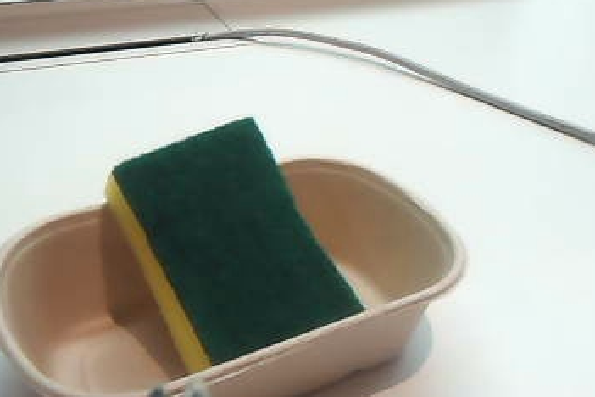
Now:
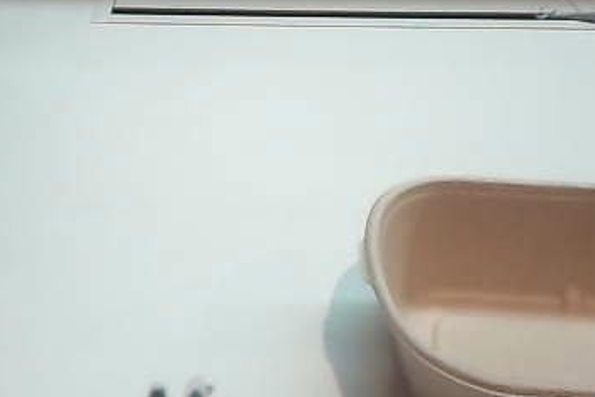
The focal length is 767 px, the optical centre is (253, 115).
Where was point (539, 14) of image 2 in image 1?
[193, 37]
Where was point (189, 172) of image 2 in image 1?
out of view
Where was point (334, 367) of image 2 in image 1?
out of view
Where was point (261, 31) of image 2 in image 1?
out of view
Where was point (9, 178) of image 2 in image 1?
out of view
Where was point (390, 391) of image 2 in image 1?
out of view
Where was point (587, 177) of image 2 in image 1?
hidden
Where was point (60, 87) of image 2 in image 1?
out of view
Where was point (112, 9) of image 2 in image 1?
out of view
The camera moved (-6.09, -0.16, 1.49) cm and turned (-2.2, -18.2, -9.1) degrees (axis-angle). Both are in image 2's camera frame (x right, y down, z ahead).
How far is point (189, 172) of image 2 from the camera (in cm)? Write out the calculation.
Same point in image 1: out of view, so can't triangulate
Estimated depth ≈ 41.2 cm
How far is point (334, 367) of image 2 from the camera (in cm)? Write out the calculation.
Same point in image 1: out of view, so can't triangulate
Estimated depth ≈ 29.9 cm
